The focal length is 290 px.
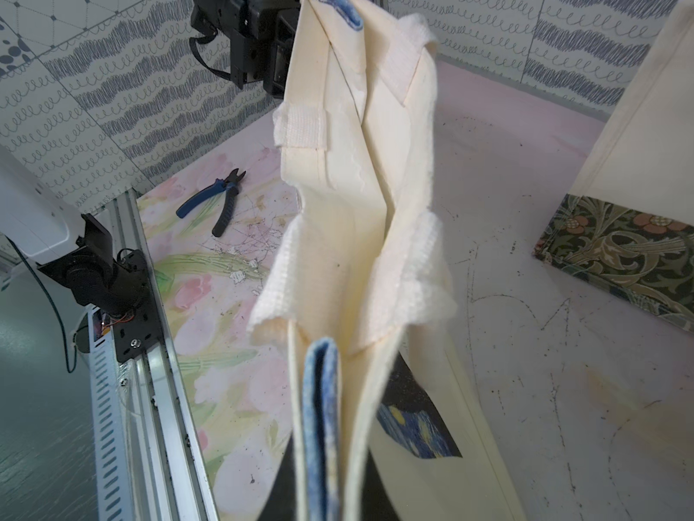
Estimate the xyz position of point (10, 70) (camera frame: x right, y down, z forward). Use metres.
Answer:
(-0.550, -0.289, 0.420)

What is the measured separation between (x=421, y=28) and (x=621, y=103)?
199mm

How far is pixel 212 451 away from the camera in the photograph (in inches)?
13.11

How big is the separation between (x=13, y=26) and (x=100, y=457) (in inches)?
23.88

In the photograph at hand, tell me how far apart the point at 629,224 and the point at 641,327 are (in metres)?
0.105

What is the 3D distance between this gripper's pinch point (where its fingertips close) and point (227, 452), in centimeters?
31.1

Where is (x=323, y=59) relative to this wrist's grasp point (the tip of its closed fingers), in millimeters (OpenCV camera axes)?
(-6, -160, 73)

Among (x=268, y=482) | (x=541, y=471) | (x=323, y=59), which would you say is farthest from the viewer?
(x=268, y=482)

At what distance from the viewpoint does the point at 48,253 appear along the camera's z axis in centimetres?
31.7

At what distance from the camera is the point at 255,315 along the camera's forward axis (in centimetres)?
7.2

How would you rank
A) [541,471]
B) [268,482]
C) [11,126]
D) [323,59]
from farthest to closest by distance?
[11,126] > [268,482] > [541,471] > [323,59]

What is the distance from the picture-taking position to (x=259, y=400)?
1.156ft

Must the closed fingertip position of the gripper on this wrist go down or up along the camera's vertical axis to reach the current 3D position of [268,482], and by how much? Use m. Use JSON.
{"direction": "down", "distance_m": 0.172}

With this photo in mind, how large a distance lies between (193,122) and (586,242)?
0.729 meters

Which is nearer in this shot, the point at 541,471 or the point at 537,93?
the point at 541,471

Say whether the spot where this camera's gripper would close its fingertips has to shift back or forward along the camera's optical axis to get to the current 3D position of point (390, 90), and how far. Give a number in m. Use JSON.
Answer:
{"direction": "forward", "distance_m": 0.060}

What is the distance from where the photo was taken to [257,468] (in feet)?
1.039

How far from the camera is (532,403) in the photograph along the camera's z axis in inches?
12.07

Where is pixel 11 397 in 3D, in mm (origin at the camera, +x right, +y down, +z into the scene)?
(-524, 199, 412)

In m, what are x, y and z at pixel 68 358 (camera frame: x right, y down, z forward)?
(-0.446, 0.146, 0.429)

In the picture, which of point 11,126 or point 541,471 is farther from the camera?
point 11,126

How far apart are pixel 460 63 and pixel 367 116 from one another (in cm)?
60.2

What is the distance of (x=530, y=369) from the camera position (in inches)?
12.65

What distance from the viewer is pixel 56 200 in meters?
0.314

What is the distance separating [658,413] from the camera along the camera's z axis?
11.37 inches

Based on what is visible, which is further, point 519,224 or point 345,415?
point 519,224

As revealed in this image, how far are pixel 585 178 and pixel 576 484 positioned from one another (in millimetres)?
252
